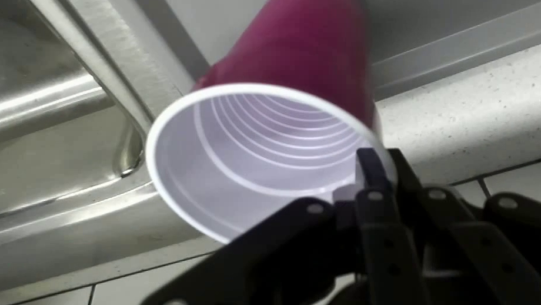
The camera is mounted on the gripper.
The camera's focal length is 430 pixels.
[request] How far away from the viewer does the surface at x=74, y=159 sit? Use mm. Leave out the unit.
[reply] 389
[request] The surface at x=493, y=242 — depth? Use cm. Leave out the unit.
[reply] 9.2
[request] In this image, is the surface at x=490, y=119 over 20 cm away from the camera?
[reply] Yes
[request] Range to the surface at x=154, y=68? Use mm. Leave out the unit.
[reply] 268
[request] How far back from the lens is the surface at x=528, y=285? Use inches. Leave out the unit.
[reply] 3.1
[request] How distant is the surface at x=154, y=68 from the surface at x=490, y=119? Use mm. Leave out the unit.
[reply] 257
